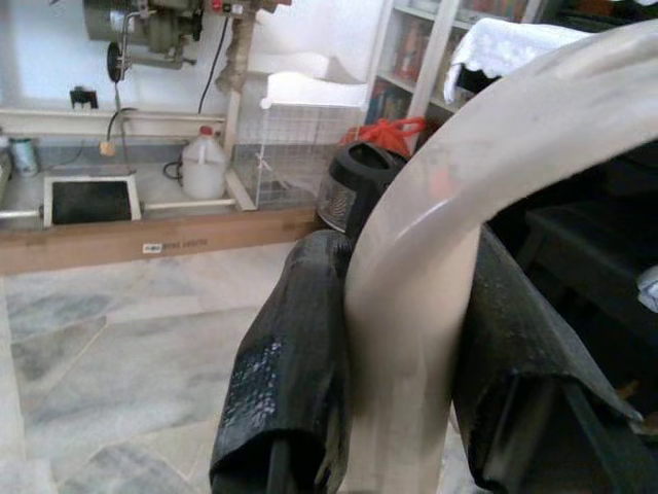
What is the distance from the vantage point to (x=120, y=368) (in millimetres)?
861

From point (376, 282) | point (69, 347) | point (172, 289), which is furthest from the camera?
point (172, 289)

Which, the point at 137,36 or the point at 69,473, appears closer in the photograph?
the point at 69,473

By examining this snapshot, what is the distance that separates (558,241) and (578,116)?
870mm

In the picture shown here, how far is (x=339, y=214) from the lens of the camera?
1031mm

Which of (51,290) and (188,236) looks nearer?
(51,290)

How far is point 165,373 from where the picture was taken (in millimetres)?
874

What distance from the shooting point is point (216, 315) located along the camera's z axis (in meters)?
1.03

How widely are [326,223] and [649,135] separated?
0.99 metres

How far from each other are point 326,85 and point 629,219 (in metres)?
0.87

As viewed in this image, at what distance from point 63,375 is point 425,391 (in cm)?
97.6

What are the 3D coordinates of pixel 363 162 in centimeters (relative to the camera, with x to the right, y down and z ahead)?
(8.2, -20.2, 106.7)

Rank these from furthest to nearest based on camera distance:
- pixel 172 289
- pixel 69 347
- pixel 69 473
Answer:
pixel 172 289 → pixel 69 347 → pixel 69 473

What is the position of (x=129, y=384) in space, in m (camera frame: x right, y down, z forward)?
(-0.420, 0.299, 0.840)

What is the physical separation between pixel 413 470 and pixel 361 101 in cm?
132.9

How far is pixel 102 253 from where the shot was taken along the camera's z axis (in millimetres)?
1076

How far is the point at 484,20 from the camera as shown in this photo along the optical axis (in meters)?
0.95

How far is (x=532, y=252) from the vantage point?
87.5 cm

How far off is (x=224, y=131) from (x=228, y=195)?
0.747 ft

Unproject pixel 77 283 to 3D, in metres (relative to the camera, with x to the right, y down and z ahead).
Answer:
(-0.636, 0.109, 1.015)

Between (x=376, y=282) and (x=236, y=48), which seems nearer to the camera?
(x=376, y=282)

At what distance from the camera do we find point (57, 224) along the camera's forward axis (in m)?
1.09

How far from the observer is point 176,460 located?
2.452 feet
